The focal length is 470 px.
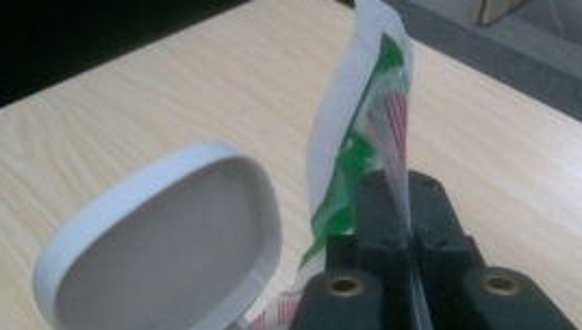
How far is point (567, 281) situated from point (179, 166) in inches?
10.71

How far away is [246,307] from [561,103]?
4.814 feet

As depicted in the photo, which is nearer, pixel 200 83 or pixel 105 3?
pixel 200 83

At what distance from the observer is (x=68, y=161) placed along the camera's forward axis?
398mm

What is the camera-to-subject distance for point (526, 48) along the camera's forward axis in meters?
1.552

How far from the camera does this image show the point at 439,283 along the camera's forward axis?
77 millimetres

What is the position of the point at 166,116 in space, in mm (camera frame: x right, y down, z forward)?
(-107, -42, 430)

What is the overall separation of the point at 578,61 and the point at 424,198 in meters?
1.716

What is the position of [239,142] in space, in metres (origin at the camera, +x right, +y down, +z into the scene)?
(-0.041, -0.019, 0.401)

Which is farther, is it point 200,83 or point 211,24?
point 211,24

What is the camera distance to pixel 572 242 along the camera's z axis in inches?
12.10

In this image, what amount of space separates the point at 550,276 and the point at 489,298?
275mm

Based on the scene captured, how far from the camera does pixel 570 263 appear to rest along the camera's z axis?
296 mm

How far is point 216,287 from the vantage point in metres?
0.174

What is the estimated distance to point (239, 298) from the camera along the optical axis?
0.599ft

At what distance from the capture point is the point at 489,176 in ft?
1.162

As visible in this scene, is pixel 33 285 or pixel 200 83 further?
pixel 200 83

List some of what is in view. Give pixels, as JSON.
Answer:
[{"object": "bag", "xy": [361, 127]}]
